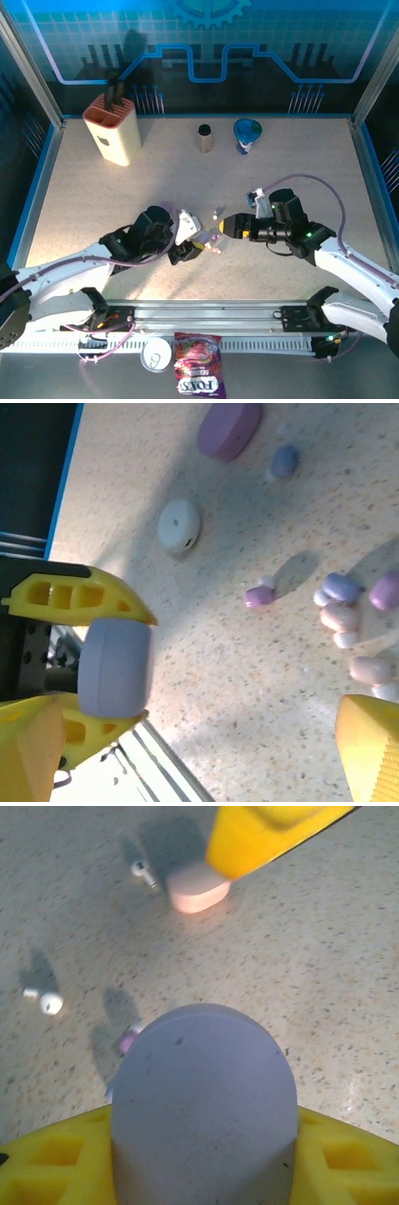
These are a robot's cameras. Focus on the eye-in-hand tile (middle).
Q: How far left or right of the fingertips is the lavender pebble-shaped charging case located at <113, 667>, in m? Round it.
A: Something like 0.03 metres to the left.
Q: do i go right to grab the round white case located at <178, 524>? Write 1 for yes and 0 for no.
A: 0
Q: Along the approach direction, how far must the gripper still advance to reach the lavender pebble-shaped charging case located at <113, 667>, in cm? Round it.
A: About 5 centimetres, forward only.
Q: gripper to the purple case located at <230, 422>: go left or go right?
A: Looks like right.
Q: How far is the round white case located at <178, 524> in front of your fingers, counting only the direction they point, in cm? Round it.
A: 25 centimetres or so.
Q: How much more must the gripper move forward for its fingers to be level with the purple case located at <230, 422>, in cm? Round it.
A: About 24 centimetres.
